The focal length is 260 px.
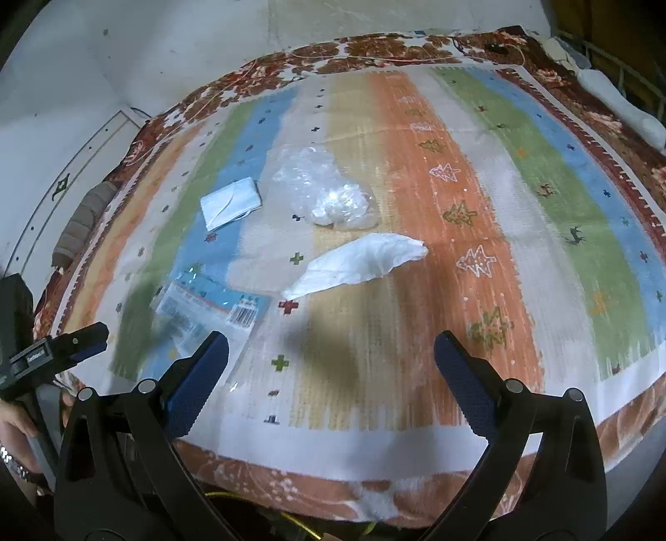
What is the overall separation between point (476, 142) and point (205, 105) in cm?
99.7

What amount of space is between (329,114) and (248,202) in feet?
0.888

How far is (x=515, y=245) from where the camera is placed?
215 mm

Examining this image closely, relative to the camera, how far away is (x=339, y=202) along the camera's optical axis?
0.252 meters

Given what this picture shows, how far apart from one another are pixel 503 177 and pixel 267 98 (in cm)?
67.6

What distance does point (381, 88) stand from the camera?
495 millimetres

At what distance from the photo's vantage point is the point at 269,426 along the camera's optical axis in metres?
0.180

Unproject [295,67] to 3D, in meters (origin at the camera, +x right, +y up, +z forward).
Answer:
(-0.127, 0.711, 0.726)

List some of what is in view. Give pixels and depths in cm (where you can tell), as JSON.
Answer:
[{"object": "floral blanket", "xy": [291, 483]}, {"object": "clear printed wrapper", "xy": [208, 312]}, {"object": "folded white face mask", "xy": [231, 202], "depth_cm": 34.9}, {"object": "grey roll", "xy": [83, 225]}, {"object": "striped mat", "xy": [491, 200], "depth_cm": 25.3}, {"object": "crumpled white tissue", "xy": [362, 264], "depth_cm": 22.8}]

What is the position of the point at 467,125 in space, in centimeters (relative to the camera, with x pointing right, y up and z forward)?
(23.4, 23.5, 34.6)

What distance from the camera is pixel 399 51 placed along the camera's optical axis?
2.014ft

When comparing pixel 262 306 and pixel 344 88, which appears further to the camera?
pixel 344 88

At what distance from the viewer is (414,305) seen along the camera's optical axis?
0.217 meters

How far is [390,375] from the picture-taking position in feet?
0.612

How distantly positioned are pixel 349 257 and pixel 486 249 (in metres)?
0.141

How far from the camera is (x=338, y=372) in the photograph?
19.7 centimetres

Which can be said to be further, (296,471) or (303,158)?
(303,158)

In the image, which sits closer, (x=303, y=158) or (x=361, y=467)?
(x=361, y=467)
